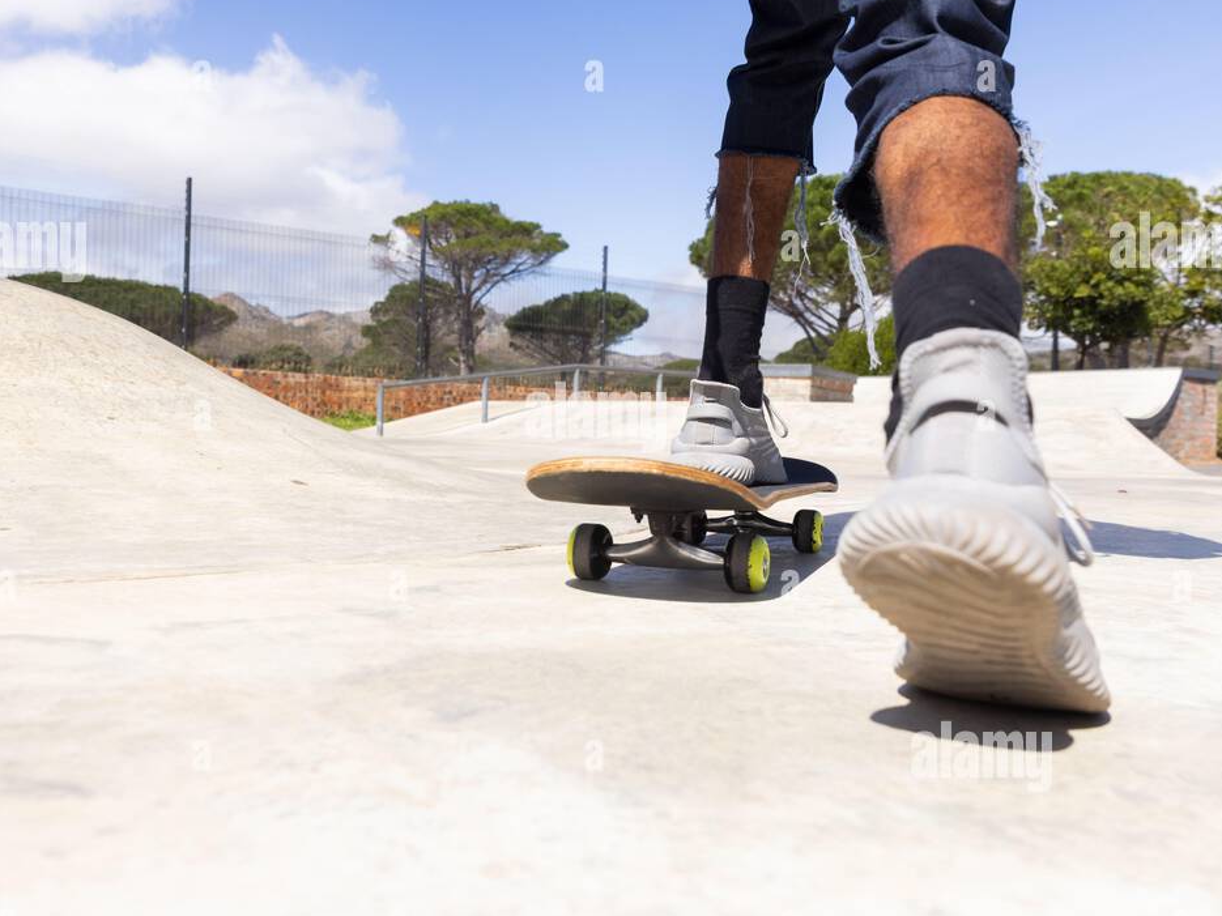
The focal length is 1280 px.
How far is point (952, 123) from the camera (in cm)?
99.6
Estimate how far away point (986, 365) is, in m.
0.891
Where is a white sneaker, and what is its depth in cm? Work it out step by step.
Position in the image: (974, 536)
Edges: (936, 335), (1010, 702)
Size in the image = √((1010 - 936)² + (702 - 335)²) = 374 px
Physical size ≈ 24.5 cm
Depth = focal length × physical size / size in the image = 1280 × 24.5 / 374 = 83.9 cm
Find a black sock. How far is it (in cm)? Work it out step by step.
Position in the image: (952, 301)
Edges: (885, 420), (1001, 259)
Size in the image = √((1001 - 885)² + (420 - 259)²) = 198 px
Physical size ≈ 14.4 cm
Depth = focal length × physical size / size in the image = 1280 × 14.4 / 198 = 93.1 cm
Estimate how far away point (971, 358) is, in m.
0.893
